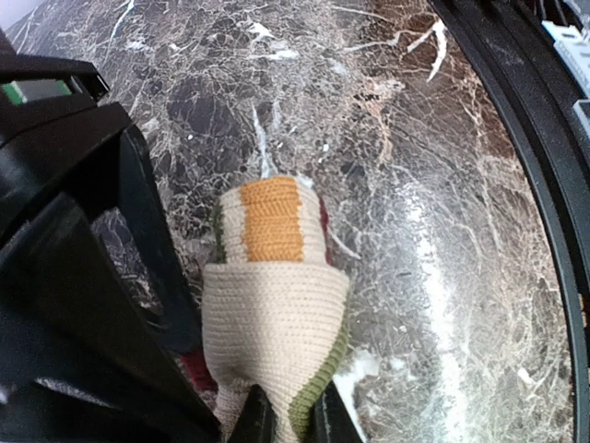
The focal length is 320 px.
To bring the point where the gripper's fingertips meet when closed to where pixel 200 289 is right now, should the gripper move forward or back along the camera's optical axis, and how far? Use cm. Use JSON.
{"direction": "forward", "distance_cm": 2.4}

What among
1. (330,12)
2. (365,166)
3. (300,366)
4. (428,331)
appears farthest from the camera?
(330,12)

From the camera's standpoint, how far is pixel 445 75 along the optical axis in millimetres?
132

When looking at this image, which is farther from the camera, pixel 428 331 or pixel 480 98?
pixel 480 98

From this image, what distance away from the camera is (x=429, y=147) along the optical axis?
0.122 meters

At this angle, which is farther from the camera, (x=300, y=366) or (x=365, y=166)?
(x=365, y=166)

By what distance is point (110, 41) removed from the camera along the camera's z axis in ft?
0.564

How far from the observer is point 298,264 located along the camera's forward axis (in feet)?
0.259

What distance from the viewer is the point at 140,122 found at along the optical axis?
0.470 feet

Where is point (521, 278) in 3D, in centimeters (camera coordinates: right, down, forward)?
(9.4, 2.2, 10.2)

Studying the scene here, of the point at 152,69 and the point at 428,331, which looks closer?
the point at 428,331

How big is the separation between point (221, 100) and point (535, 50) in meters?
0.190

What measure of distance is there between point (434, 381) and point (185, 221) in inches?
4.52

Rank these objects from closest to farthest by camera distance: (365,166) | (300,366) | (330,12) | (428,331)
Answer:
(300,366) → (428,331) → (365,166) → (330,12)

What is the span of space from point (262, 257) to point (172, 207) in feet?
0.212

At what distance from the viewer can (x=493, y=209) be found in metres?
0.111

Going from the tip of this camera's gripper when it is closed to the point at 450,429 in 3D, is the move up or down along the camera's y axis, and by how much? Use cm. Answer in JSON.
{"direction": "down", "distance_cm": 2.3}

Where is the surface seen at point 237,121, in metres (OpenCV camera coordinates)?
(-0.022, -0.045, 0.136)

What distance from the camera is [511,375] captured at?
0.092 metres

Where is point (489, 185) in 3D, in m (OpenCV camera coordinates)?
(0.085, -0.016, 0.114)

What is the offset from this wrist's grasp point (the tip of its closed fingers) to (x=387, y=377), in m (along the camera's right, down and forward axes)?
(0.033, 0.001, 0.007)

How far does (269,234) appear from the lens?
0.271 feet

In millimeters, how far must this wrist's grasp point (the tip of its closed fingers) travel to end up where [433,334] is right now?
53

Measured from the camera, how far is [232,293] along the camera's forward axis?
81 millimetres

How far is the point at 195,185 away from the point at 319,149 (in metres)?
0.054

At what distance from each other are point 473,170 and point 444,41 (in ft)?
0.260

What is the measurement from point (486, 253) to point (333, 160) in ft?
0.238
